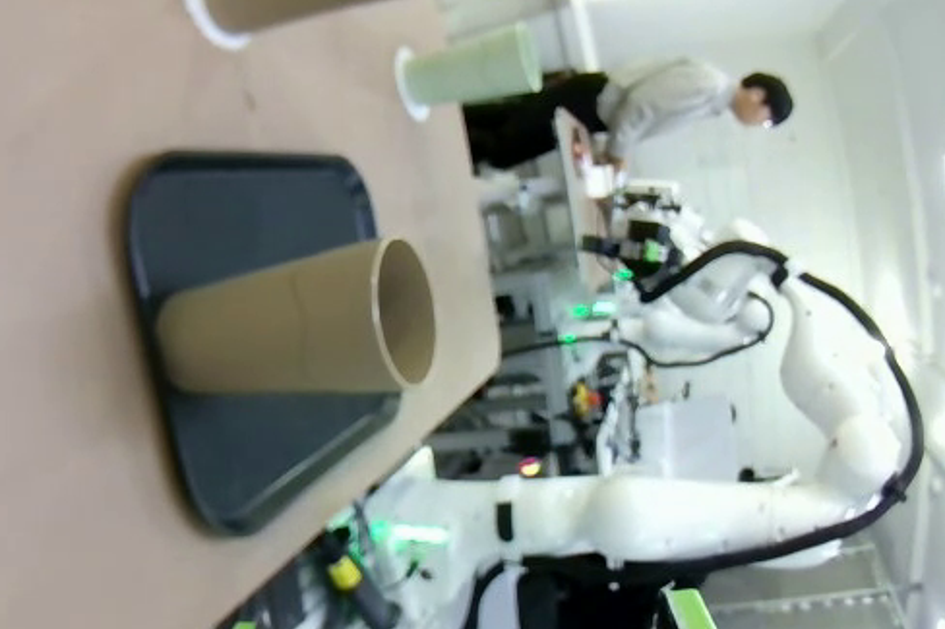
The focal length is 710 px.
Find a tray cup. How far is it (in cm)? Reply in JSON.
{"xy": [299, 318], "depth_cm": 36.3}
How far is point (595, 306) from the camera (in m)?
2.625
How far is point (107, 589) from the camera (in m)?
0.361
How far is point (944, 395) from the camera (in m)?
3.201
